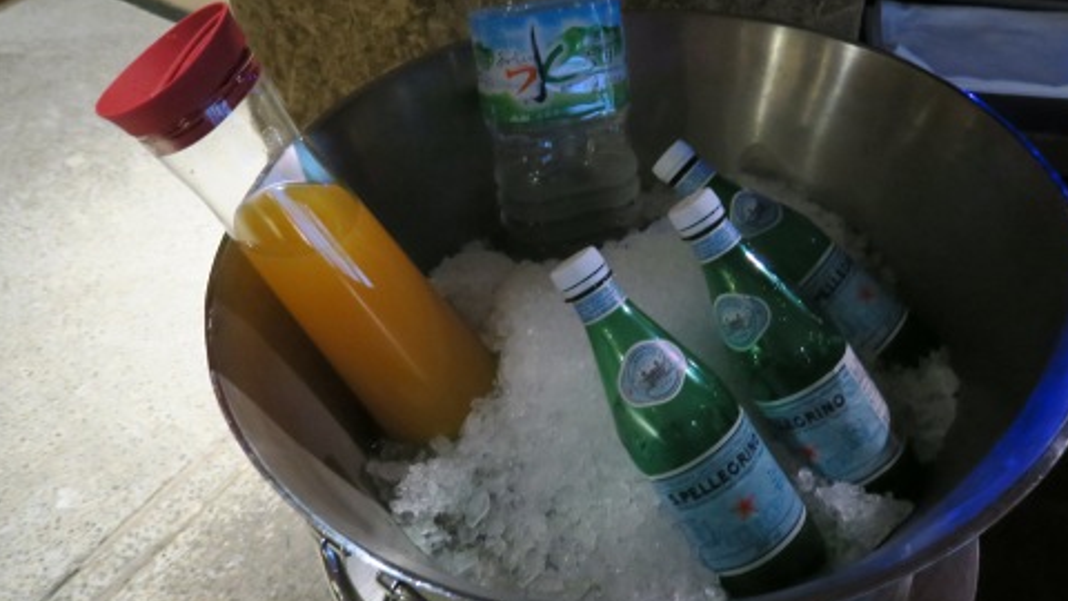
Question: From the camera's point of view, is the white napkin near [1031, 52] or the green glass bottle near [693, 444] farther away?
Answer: The white napkin, I'd say.

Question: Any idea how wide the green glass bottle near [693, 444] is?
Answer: Close to 6.0 cm.

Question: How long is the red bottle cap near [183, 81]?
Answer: 7.4 cm.

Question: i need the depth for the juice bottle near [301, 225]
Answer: 67.2 cm or so.

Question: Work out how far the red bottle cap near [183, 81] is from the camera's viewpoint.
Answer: Roughly 58.8 cm.

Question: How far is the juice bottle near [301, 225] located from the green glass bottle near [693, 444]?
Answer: 24.2 cm or so.

